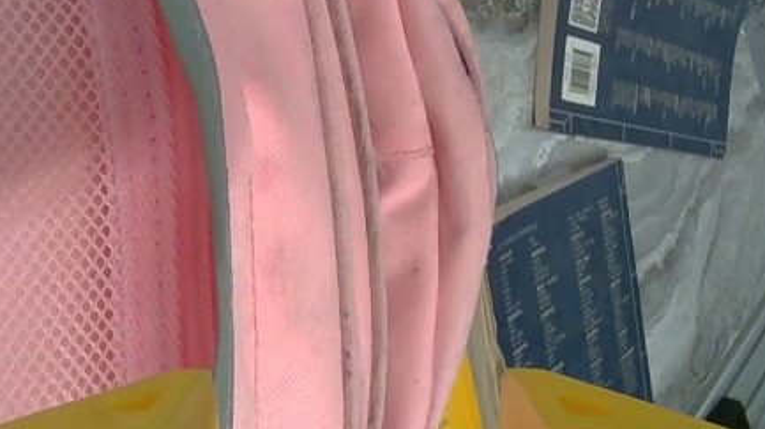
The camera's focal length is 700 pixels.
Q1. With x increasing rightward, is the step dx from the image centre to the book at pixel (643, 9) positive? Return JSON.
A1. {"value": "yes"}

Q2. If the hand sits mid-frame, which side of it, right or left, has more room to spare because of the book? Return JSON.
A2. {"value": "left"}

